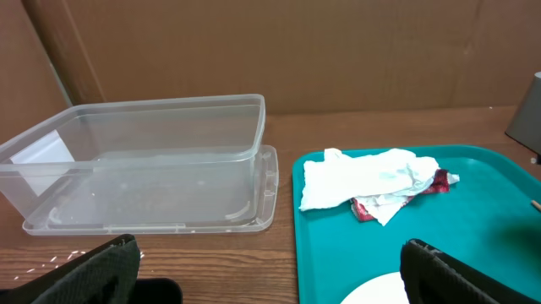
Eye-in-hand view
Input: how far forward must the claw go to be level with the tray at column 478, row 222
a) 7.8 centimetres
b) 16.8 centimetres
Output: b
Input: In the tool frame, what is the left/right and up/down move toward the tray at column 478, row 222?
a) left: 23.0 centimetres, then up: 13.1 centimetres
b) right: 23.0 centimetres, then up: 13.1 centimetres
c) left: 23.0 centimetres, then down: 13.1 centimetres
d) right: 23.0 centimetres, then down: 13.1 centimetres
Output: d
